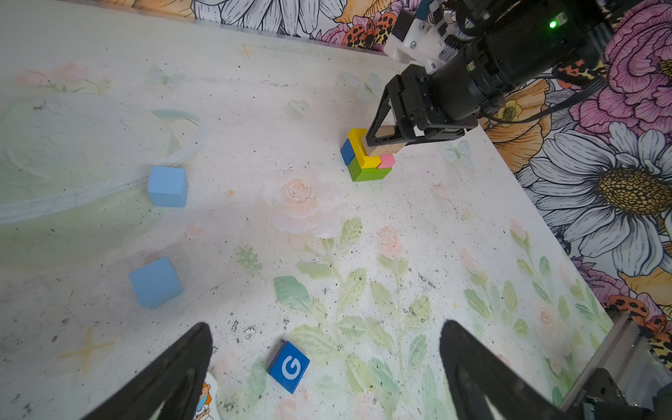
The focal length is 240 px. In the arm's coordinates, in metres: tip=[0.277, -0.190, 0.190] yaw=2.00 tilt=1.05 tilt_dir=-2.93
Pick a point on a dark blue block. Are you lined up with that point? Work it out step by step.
Dark blue block: pixel (288, 366)
Spot straight below the gripper: (262, 349)
Error right in the image ≈ 0.023 m
Error up in the image ≈ -0.014 m
Image right, in the arm's axes = (cos(yaw), sin(yaw)) = (cos(2.00), sin(2.00)) = (-0.416, 0.909)
Image up, in the arm's axes = (-sin(yaw), cos(yaw)) = (-0.909, -0.416)
Move = error right × image right + error up × image up = 0.023 × (-0.416, 0.909) + (-0.014) × (-0.909, -0.416) = (0.003, 0.027) m
New position = tip + move = (0.277, -0.190) + (0.003, 0.027) = (0.280, -0.163) m
Length of the move = √(0.003² + 0.027²) = 0.027 m
Lined up (within 0.02 m)? 0.027 ≥ 0.02, so no
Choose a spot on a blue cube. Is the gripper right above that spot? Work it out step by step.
Blue cube: pixel (155, 282)
Spot straight below the gripper: (262, 349)
Error right in the image ≈ -0.101 m
Error up in the image ≈ 0.046 m
Image right, in the arm's axes = (cos(yaw), sin(yaw)) = (cos(2.00), sin(2.00)) = (-0.416, 0.909)
Image up, in the arm's axes = (-sin(yaw), cos(yaw)) = (-0.909, -0.416)
Move = error right × image right + error up × image up = -0.101 × (-0.416, 0.909) + 0.046 × (-0.909, -0.416) = (0.000, -0.111) m
New position = tip + move = (0.277, -0.190) + (0.000, -0.111) = (0.277, -0.301) m
Length of the move = √(0.000² + (-0.111)²) = 0.111 m
Lined up (within 0.02 m)? 0.111 ≥ 0.02, so no
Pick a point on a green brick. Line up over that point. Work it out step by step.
Green brick: pixel (369, 174)
Spot straight below the gripper: (262, 349)
Error right in the image ≈ 0.132 m
Error up in the image ≈ 0.220 m
Image right, in the arm's axes = (cos(yaw), sin(yaw)) = (cos(2.00), sin(2.00)) = (-0.416, 0.909)
Image up, in the arm's axes = (-sin(yaw), cos(yaw)) = (-0.909, -0.416)
Move = error right × image right + error up × image up = 0.132 × (-0.416, 0.909) + 0.220 × (-0.909, -0.416) = (-0.255, 0.028) m
New position = tip + move = (0.277, -0.190) + (-0.255, 0.028) = (0.022, -0.162) m
Length of the move = √((-0.255)² + 0.028²) = 0.257 m
Lined up before moving (within 0.02 m)? 0.257 ≥ 0.02, so no
